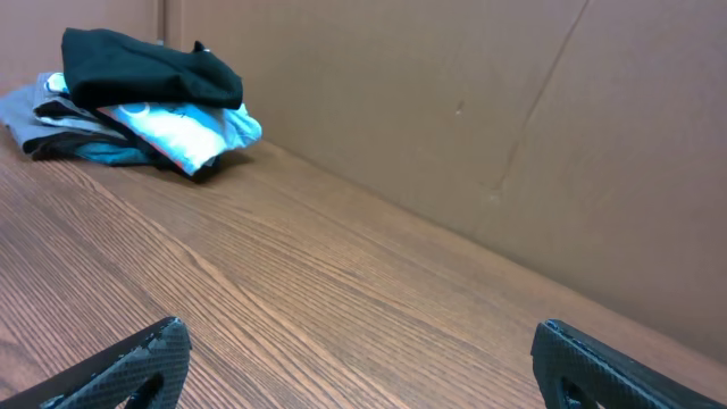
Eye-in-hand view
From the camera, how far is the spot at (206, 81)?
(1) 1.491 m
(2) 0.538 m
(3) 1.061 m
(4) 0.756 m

2

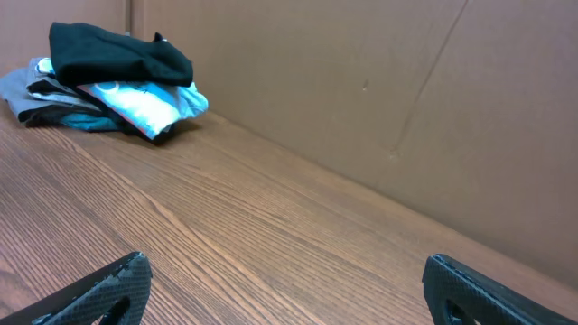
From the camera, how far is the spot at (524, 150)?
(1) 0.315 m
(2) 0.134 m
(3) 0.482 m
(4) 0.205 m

3

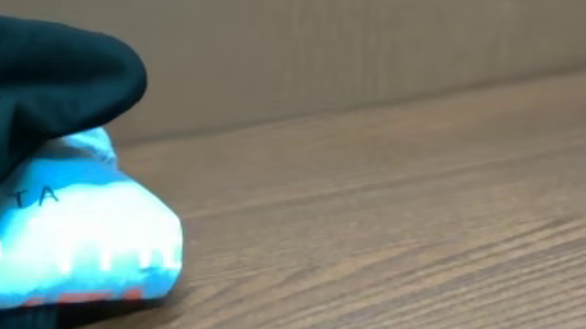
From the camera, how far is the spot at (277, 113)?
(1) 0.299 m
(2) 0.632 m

2

